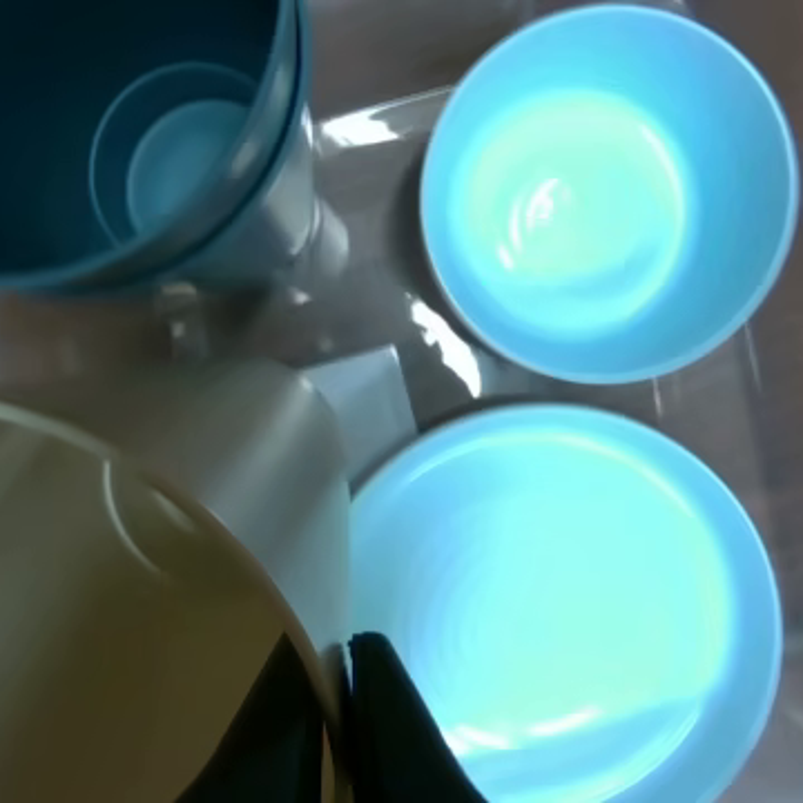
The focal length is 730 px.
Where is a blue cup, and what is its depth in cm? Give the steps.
Pixel: (610, 204)
Opposite edges: (422, 194), (797, 194)
Span in pixels = 797 - 422 = 375 px
True span: about 12.2 cm
Distance from the camera = focal length * true span / span in pixels = 730 * 12.2 / 375 = 23.7 cm
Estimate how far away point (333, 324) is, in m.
0.313
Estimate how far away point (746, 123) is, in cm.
23.8
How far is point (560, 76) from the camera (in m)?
0.248
